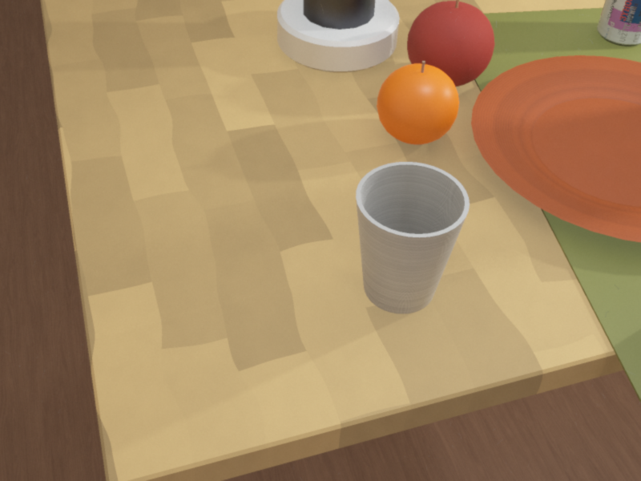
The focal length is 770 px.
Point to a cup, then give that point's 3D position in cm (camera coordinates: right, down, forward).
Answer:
(407,208), at (6.2, -2.3, 55.1)

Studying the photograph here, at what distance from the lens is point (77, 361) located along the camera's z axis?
63.72 inches

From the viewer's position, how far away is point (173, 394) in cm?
49.5

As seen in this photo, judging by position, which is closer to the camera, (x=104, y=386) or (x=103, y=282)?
(x=104, y=386)

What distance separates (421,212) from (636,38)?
0.409 metres

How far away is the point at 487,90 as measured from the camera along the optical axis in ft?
2.362

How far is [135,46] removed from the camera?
0.790 meters

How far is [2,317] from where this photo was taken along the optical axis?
1.697m

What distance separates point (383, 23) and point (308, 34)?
0.078m

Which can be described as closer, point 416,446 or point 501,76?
point 501,76

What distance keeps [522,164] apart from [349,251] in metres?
0.175

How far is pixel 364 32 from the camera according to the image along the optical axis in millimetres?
755

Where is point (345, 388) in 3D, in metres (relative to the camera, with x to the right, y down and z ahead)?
(0.016, 0.096, 0.502)

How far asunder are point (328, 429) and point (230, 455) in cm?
6.2

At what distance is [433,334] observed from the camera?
1.758 feet

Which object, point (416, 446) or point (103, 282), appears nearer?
point (103, 282)

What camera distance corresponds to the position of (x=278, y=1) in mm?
867

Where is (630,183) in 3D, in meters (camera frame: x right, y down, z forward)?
(0.260, -0.048, 0.650)
